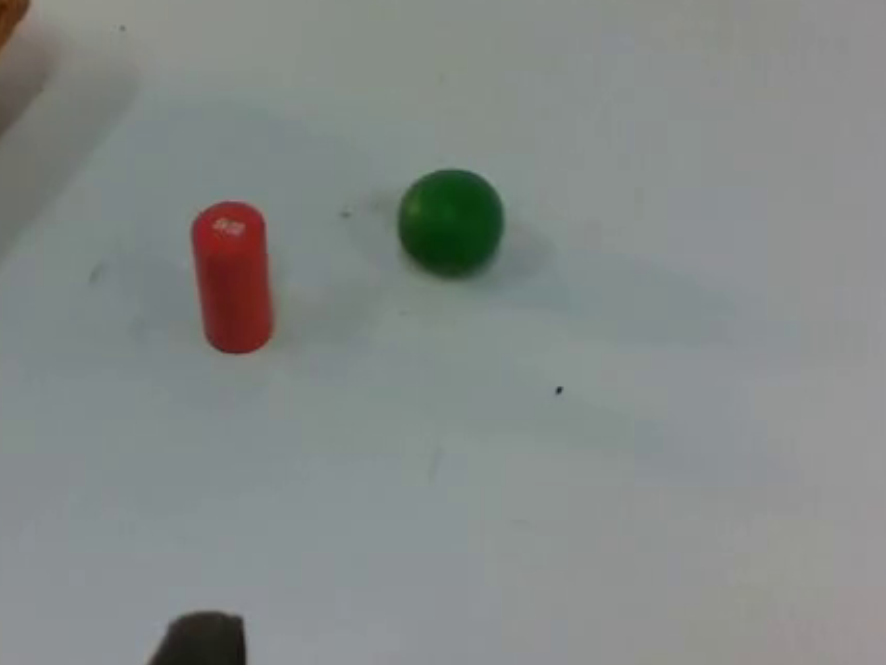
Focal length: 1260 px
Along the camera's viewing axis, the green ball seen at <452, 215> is 0.517 meters out.
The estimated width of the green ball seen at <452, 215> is 0.043 meters.
